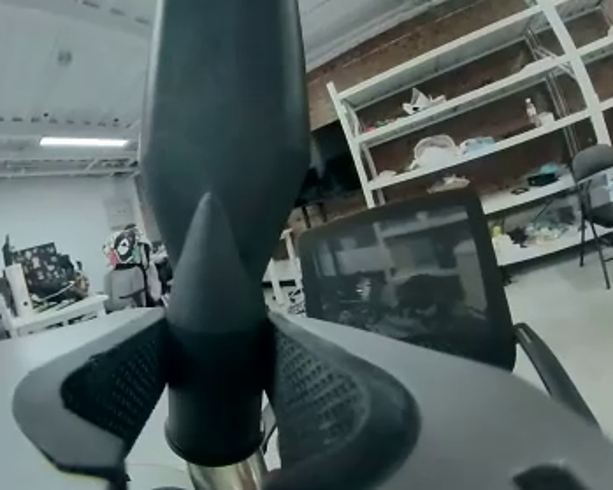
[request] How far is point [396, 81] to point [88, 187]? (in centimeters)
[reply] I'd say 544.9 cm.
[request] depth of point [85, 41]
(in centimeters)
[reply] Roughly 133.7 cm.
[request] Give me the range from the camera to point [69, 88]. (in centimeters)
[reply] I'd say 180.2 cm.
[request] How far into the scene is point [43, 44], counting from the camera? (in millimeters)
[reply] Maybe 1086 mm.
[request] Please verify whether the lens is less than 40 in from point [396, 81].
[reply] no
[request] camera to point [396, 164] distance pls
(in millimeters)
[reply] Its depth is about 2840 mm.
